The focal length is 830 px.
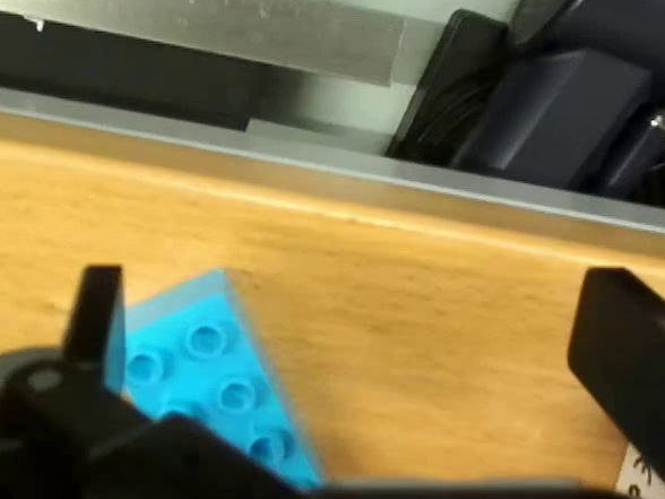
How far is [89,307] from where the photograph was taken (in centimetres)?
13.4

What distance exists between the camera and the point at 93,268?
0.488 feet

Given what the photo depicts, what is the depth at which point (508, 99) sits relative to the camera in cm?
30.3

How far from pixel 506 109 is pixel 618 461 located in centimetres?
12.3

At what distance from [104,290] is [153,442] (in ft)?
0.18

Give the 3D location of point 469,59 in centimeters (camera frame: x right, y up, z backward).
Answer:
(5.3, 7.5, -34.0)

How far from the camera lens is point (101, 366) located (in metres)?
0.12

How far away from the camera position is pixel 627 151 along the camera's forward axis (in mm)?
307

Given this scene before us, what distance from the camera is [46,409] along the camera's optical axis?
0.10m

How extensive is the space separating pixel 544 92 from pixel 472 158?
0.104 ft

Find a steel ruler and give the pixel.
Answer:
(200,1)

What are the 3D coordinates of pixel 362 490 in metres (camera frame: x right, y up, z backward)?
(0.003, -0.028, -0.098)

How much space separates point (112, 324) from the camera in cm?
13.1

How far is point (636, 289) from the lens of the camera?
0.15m
